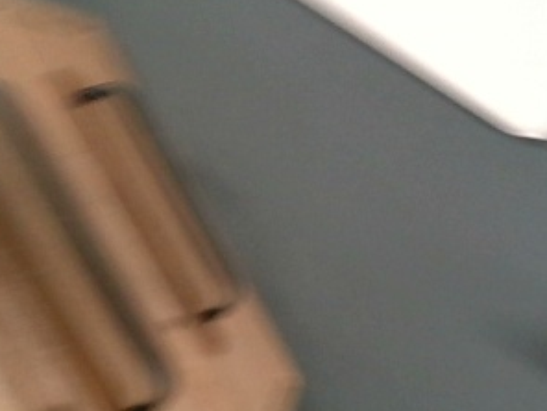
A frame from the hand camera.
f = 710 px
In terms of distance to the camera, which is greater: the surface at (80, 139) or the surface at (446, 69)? surface at (446, 69)
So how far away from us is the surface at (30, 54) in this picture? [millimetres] 428
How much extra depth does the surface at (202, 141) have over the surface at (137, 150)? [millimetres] 85
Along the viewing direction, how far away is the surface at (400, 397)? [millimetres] 590
